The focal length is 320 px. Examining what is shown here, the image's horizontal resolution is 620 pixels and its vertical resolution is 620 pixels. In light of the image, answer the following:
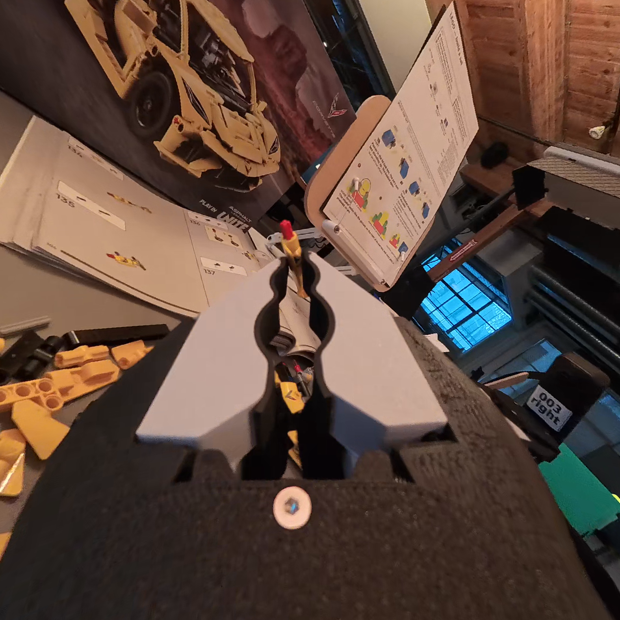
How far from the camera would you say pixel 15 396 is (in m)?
0.122

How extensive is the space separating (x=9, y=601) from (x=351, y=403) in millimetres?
60

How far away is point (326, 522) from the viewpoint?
51mm

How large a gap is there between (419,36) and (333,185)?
4339 mm

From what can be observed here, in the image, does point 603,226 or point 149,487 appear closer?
point 149,487

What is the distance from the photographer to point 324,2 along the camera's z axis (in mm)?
3424

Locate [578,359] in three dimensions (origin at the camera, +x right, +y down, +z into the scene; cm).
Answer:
(27.4, 4.8, 34.0)

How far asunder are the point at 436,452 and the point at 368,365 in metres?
0.024

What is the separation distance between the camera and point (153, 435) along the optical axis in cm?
6.5

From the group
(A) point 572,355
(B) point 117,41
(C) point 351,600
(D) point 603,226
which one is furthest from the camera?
(D) point 603,226

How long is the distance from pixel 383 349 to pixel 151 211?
0.322 meters

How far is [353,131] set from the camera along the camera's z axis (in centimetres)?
47.1

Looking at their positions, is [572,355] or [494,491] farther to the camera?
[572,355]

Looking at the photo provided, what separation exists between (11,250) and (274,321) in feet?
0.550

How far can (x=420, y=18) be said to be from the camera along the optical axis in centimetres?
330.6

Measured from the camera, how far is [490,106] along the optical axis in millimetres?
4231

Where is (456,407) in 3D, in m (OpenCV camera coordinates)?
(0.032, 0.021, 0.073)

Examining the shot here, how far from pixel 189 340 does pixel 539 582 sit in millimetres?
80

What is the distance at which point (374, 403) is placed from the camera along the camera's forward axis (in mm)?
73

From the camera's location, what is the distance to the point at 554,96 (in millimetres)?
3187

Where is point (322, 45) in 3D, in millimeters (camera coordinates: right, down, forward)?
(13, -313, 350)

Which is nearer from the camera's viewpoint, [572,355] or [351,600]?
[351,600]

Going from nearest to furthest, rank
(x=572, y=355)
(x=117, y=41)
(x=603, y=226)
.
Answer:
(x=117, y=41) → (x=572, y=355) → (x=603, y=226)
